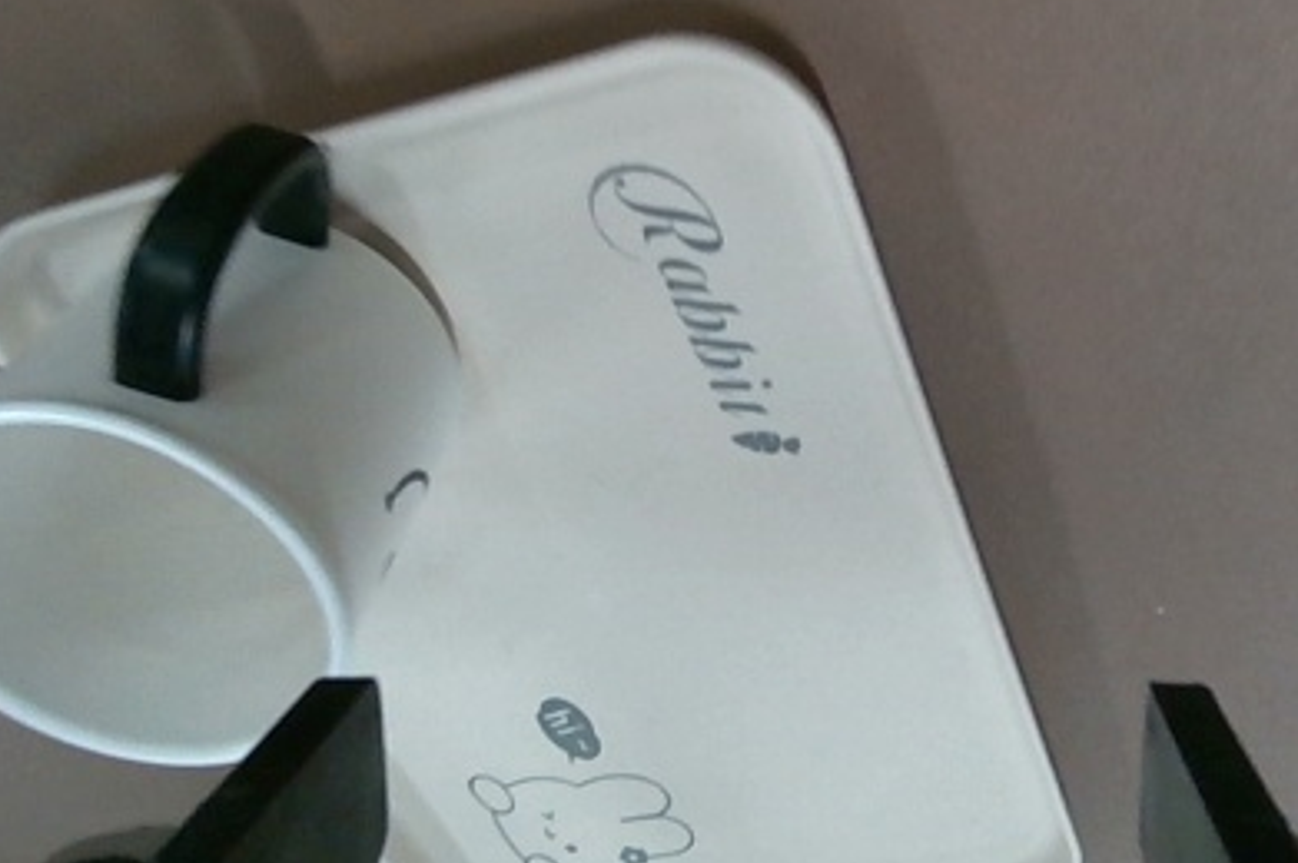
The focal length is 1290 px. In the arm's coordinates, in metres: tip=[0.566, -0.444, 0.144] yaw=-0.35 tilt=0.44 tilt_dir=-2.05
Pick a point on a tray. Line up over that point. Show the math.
Tray: pixel (682, 635)
Spot straight below the gripper: (835, 220)
Error right in the image ≈ -0.046 m
Error up in the image ≈ -0.136 m
Image right, in the arm's axes = (cos(yaw), sin(yaw)) = (cos(-0.35), sin(-0.35)) = (0.939, -0.343)
Image up, in the arm's axes = (-sin(yaw), cos(yaw)) = (0.343, 0.939)
Move = error right × image right + error up × image up = -0.046 × (0.939, -0.343) + (-0.136) × (0.343, 0.939) = (-0.090, -0.112) m
Goal = tip + move = (0.566, -0.444) + (-0.090, -0.112) = (0.476, -0.556) m
Length of the move = √((-0.090)² + (-0.112)²) = 0.144 m
Lined up already (within 0.02 m)? 0.144 ≥ 0.02, so no
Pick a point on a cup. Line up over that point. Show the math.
Cup: pixel (137, 542)
Spot straight below the gripper: (835, 220)
Error right in the image ≈ -0.164 m
Error up in the image ≈ -0.068 m
Image right, in the arm's axes = (cos(yaw), sin(yaw)) = (cos(-0.35), sin(-0.35)) = (0.939, -0.343)
Image up, in the arm's axes = (-sin(yaw), cos(yaw)) = (0.343, 0.939)
Move = error right × image right + error up × image up = -0.164 × (0.939, -0.343) + (-0.068) × (0.343, 0.939) = (-0.177, -0.008) m
Goal = tip + move = (0.566, -0.444) + (-0.177, -0.008) = (0.389, -0.452) m
Length of the move = √((-0.177)² + (-0.008)²) = 0.177 m
Lined up already (within 0.02 m)? 0.177 ≥ 0.02, so no
